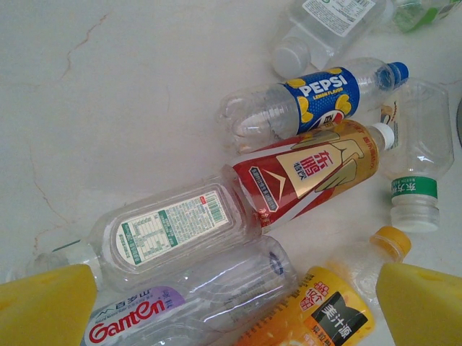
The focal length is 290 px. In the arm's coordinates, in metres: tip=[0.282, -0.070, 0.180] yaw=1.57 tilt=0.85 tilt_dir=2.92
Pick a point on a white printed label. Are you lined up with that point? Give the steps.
White printed label: at (173, 231)
Spot straight below the gripper: (196, 281)
Error right in the image ≈ -0.019 m
Error up in the image ≈ 0.033 m
Image right, in the arm's axes = (cos(yaw), sin(yaw)) = (cos(1.57), sin(1.57)) = (0.001, 1.000)
Image up, in the arm's axes = (-sin(yaw), cos(yaw)) = (-1.000, 0.001)
Move = error right * image right + error up * image up = -0.019 * (0.001, 1.000) + 0.033 * (-1.000, 0.001) = (-0.033, -0.019) m
New position = tip + move = (0.282, -0.070) + (-0.033, -0.019) = (0.249, -0.089) m
Distance to move = sqrt((-0.033)^2 + (-0.019)^2) = 0.038 m
Lined up (within 0.02 m)? 0.038 >= 0.02, so no
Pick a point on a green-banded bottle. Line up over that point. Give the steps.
Green-banded bottle: at (415, 173)
Spot straight below the gripper: (196, 281)
Error right in the image ≈ 0.213 m
Error up in the image ≈ 0.097 m
Image right, in the arm's axes = (cos(yaw), sin(yaw)) = (cos(1.57), sin(1.57)) = (0.001, 1.000)
Image up, in the arm's axes = (-sin(yaw), cos(yaw)) = (-1.000, 0.001)
Move = error right * image right + error up * image up = 0.213 * (0.001, 1.000) + 0.097 * (-1.000, 0.001) = (-0.097, 0.213) m
New position = tip + move = (0.282, -0.070) + (-0.097, 0.213) = (0.185, 0.143) m
Distance to move = sqrt((-0.097)^2 + 0.213^2) = 0.234 m
Lined up before moving (within 0.02 m)? 0.234 >= 0.02, so no
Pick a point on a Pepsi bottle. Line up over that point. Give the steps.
Pepsi bottle: at (317, 94)
Spot straight below the gripper: (196, 281)
Error right in the image ≈ 0.104 m
Error up in the image ≈ 0.160 m
Image right, in the arm's axes = (cos(yaw), sin(yaw)) = (cos(1.57), sin(1.57)) = (0.001, 1.000)
Image up, in the arm's axes = (-sin(yaw), cos(yaw)) = (-1.000, 0.001)
Move = error right * image right + error up * image up = 0.104 * (0.001, 1.000) + 0.160 * (-1.000, 0.001) = (-0.160, 0.104) m
New position = tip + move = (0.282, -0.070) + (-0.160, 0.104) = (0.122, 0.034) m
Distance to move = sqrt((-0.160)^2 + 0.104^2) = 0.191 m
Lined up before moving (within 0.02 m)? 0.191 >= 0.02, so no
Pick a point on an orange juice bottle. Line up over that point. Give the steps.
Orange juice bottle: at (317, 313)
Spot straight below the gripper: (196, 281)
Error right in the image ≈ 0.086 m
Error up in the image ≈ -0.024 m
Image right, in the arm's axes = (cos(yaw), sin(yaw)) = (cos(1.57), sin(1.57)) = (0.001, 1.000)
Image up, in the arm's axes = (-sin(yaw), cos(yaw)) = (-1.000, 0.001)
Move = error right * image right + error up * image up = 0.086 * (0.001, 1.000) + (-0.024) * (-1.000, 0.001) = (0.024, 0.086) m
New position = tip + move = (0.282, -0.070) + (0.024, 0.086) = (0.306, 0.016) m
Distance to move = sqrt(0.024^2 + 0.086^2) = 0.089 m
Lined up before moving (within 0.02 m)? 0.089 >= 0.02, so no
